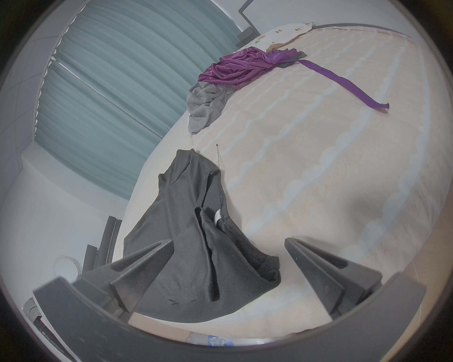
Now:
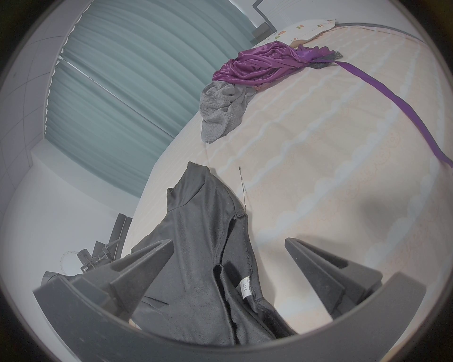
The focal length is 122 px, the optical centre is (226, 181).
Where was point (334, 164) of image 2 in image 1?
[279, 127]
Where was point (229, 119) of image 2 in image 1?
[211, 112]
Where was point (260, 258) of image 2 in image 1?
[229, 197]
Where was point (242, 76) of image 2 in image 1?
[221, 77]
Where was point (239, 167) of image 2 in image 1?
[216, 144]
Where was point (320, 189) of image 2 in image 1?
[268, 144]
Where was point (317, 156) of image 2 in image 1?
[268, 126]
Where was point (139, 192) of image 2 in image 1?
[129, 193]
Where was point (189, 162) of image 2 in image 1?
[178, 150]
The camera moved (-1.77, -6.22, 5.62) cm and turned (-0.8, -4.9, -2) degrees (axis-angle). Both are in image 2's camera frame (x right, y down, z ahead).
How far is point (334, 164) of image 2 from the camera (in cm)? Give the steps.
Match in image 1: (279, 127)
Lens distortion: too large to triangulate
Depth ≈ 10.3 cm
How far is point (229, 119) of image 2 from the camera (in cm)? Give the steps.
Match in image 1: (211, 112)
Lens distortion: too large to triangulate
Depth ≈ 28.4 cm
